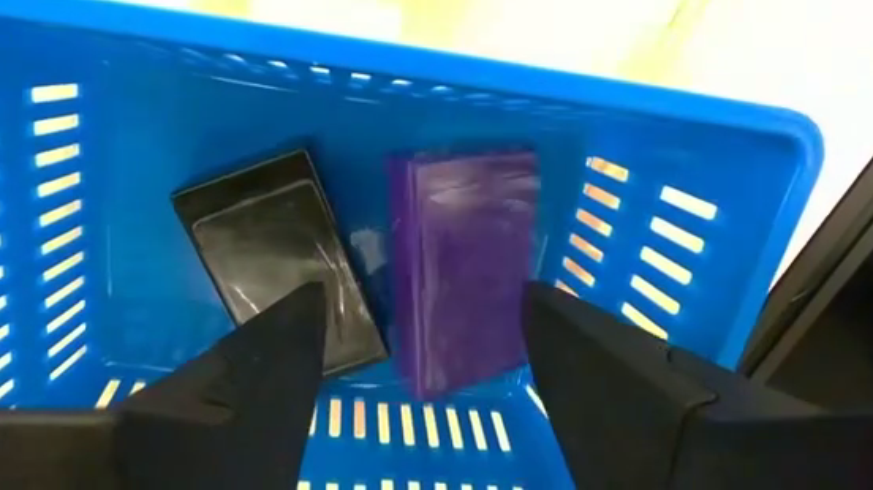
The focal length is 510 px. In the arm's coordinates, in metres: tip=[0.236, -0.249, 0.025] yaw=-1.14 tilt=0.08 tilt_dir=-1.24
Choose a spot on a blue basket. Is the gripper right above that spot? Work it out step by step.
Blue basket: at (62, 103)
Where the gripper would land: (416, 263)
Offset right in the picture: about -0.079 m
Offset up in the picture: about 0.039 m
Picture right, in the arm's axes = (cos(yaw), sin(yaw)) = (cos(-1.14), sin(-1.14)) = (0.418, -0.909)
Picture up, in the arm's axes = (-sin(yaw), cos(yaw)) = (0.909, 0.418)
Move = offset right * picture right + offset up * picture up = -0.079 * (0.418, -0.909) + 0.039 * (0.909, 0.418) = (0.002, 0.088) m
New position = tip + move = (0.236, -0.249) + (0.002, 0.088) = (0.238, -0.161) m
Distance to move = sqrt(0.002^2 + 0.088^2) = 0.088 m
Lined up (within 0.02 m)? 0.088 >= 0.02, so no
